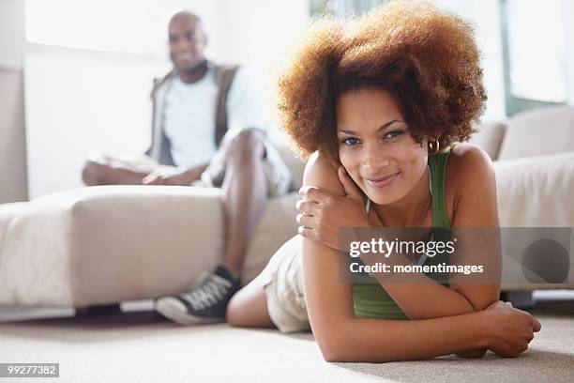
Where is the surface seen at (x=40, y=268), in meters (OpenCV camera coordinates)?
(-0.76, 0.24, 2.23)

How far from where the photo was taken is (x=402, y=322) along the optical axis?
3.94ft

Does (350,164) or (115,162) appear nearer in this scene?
(350,164)

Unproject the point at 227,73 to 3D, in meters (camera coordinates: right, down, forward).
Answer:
(-0.23, -0.46, 2.81)

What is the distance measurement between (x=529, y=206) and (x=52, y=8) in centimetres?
291

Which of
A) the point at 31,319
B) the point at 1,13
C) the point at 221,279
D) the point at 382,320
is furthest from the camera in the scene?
the point at 1,13

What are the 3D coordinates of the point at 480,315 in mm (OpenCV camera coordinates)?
(317, 203, 1177)

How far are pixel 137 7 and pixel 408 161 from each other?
330cm

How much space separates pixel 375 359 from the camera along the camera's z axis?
48.5 inches

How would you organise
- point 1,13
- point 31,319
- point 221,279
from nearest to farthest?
point 221,279
point 31,319
point 1,13

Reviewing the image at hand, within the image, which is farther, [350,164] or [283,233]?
[283,233]

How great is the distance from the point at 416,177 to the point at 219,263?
1243 millimetres

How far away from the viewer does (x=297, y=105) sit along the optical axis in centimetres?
128

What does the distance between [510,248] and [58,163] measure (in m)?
2.49

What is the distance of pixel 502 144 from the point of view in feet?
9.46

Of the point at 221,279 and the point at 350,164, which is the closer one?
the point at 350,164

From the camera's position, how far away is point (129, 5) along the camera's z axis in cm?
415

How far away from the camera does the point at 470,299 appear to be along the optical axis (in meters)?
1.24

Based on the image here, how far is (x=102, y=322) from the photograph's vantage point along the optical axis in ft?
7.85

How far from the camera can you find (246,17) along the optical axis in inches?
181

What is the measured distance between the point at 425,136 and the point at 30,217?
1.53m

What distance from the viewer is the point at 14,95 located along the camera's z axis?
3.57 meters

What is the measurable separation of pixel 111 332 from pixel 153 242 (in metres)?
0.32
